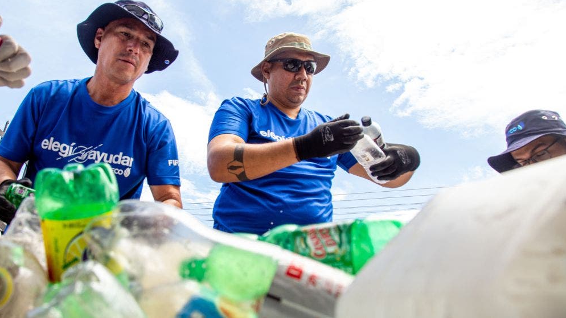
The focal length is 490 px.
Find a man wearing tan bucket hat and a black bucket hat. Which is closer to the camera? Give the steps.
Man wearing tan bucket hat: at (287, 147), depth ≈ 155.9 cm
Black bucket hat: at (126, 11), depth ≈ 173.2 cm
Depths: 155.9 < 173.2
Closer: man wearing tan bucket hat
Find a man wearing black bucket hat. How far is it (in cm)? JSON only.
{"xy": [97, 114], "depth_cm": 168.1}
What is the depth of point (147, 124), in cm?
174.0
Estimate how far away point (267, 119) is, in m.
1.811
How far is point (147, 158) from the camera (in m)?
1.694
